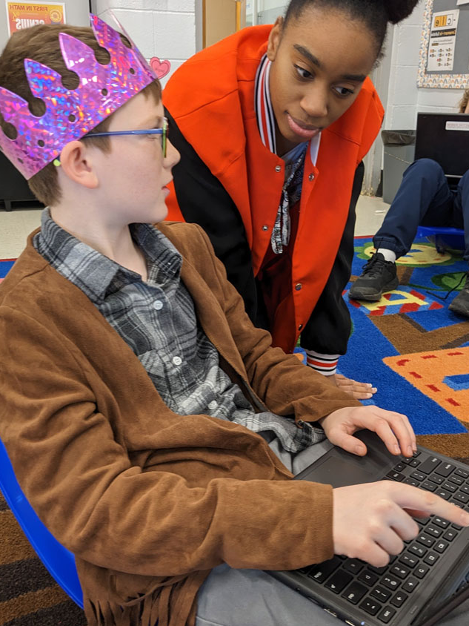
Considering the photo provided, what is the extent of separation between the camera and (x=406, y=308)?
2062mm

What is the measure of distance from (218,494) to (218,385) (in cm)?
23

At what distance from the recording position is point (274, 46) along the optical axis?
102 centimetres

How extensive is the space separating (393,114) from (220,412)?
3.43 metres

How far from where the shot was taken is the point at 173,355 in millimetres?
778

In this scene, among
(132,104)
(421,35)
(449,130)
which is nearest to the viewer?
(132,104)

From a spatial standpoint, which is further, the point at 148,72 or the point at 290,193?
the point at 290,193

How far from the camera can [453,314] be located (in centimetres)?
200

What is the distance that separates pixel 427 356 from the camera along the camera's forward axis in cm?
170

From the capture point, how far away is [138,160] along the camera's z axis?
73 cm

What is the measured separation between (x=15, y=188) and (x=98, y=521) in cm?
296

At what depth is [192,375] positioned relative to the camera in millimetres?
803

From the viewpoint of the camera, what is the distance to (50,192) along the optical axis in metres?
0.73

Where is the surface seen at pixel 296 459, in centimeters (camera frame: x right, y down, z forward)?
(8, 20, 81)

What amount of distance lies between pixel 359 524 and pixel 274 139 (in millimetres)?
750

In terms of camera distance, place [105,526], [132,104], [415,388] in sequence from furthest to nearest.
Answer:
[415,388] → [132,104] → [105,526]

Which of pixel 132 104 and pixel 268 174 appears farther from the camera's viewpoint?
pixel 268 174

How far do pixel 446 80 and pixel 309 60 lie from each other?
2.99m

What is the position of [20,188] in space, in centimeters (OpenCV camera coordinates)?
(-115, -67, 324)

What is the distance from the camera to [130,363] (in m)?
0.69

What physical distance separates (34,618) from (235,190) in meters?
0.76

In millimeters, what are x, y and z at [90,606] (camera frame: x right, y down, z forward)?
(-155, 315, 655)
